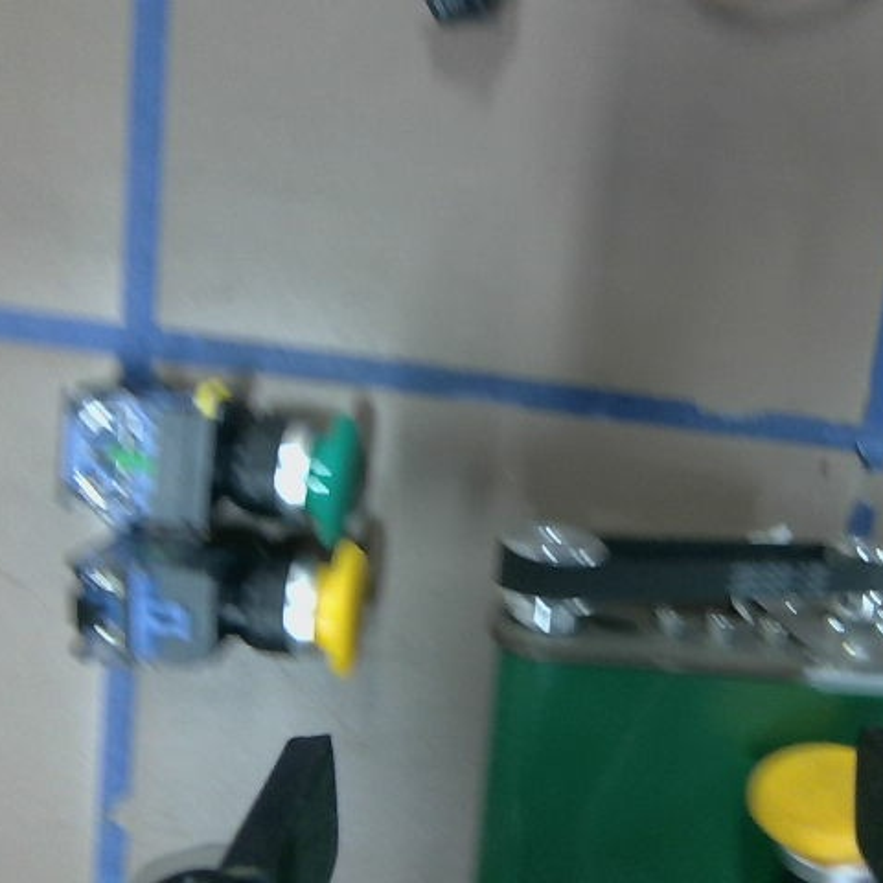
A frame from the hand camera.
[request] Give the fingertip-relative position of the yellow button at (801,790), gripper frame. A rough figure will do.
[reply] right: 6 cm, then down: 4 cm, then forward: 6 cm
